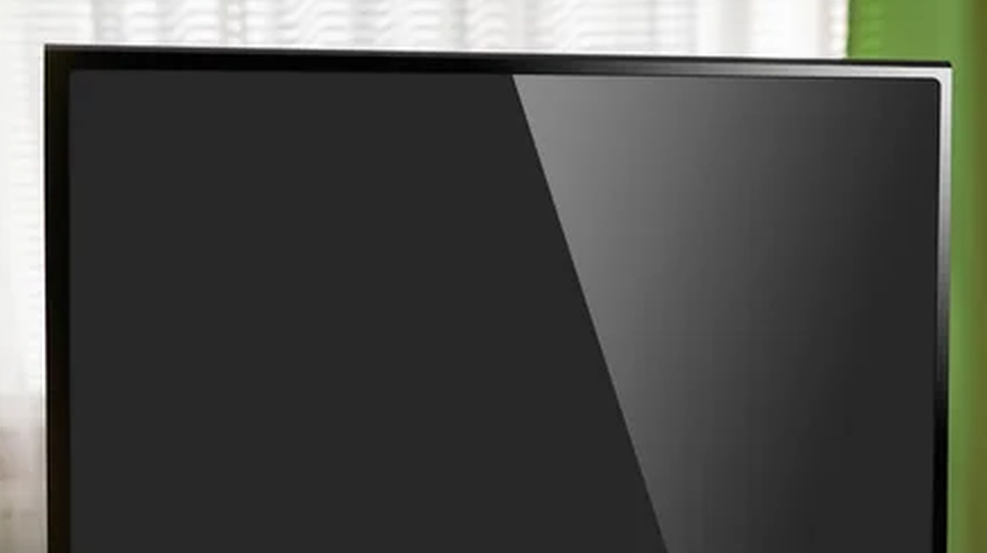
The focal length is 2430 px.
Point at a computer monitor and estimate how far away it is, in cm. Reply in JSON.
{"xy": [493, 346], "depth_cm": 143.3}
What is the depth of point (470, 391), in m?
1.43
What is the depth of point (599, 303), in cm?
144.1
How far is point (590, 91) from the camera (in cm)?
143.9
